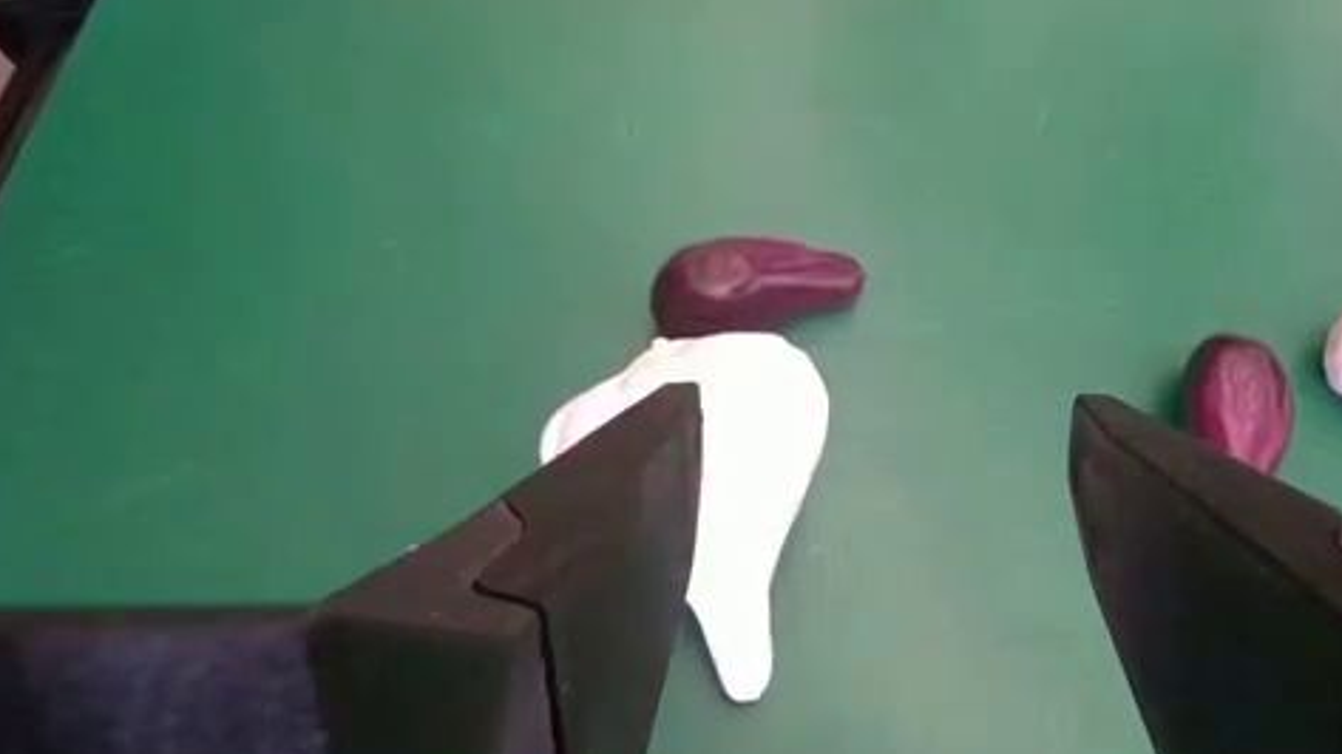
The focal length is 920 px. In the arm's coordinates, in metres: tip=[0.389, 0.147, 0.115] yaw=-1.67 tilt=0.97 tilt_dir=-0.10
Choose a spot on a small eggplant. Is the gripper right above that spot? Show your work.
Small eggplant: pixel (739, 284)
Going straight down, the gripper lands at: (849, 646)
Gap right in the image ~ -0.027 m
Gap up in the image ~ 0.083 m
Image right, in the arm's axes = (cos(yaw), sin(yaw)) = (cos(-1.67), sin(-1.67)) = (-0.099, -0.995)
Image up, in the arm's axes = (-sin(yaw), cos(yaw)) = (0.995, -0.099)
Move = gap right * image right + gap up * image up = -0.027 * (-0.099, -0.995) + 0.083 * (0.995, -0.099) = (0.085, 0.019) m
Target = tip + move = (0.389, 0.147) + (0.085, 0.019) = (0.474, 0.166) m
Length of the move = sqrt(0.085**2 + 0.019**2) = 0.087 m
Lined up (within 0.02 m)? 0.087 >= 0.02, so no
